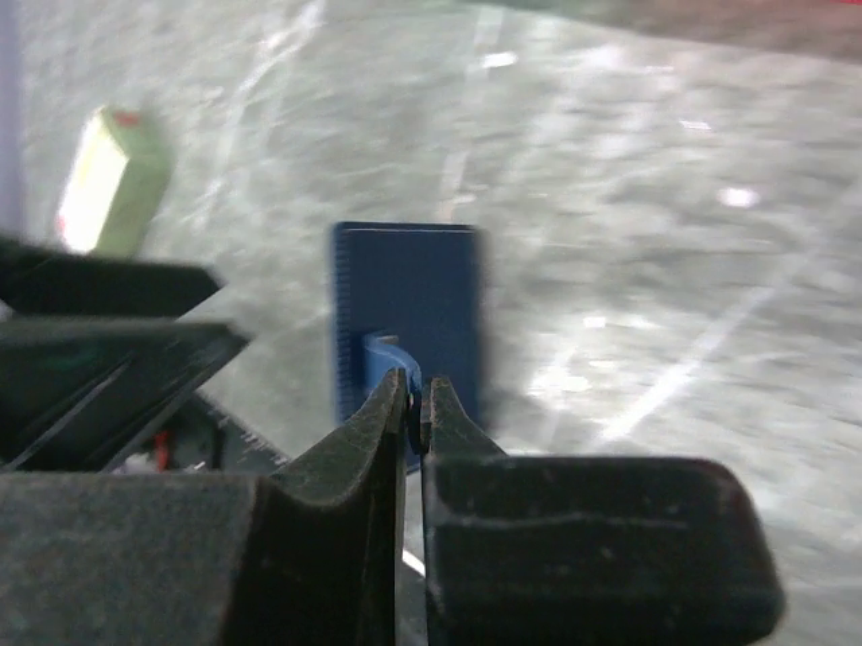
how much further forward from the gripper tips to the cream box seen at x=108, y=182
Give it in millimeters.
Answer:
220 mm forward.
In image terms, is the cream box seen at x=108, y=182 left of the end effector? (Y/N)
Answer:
Y.
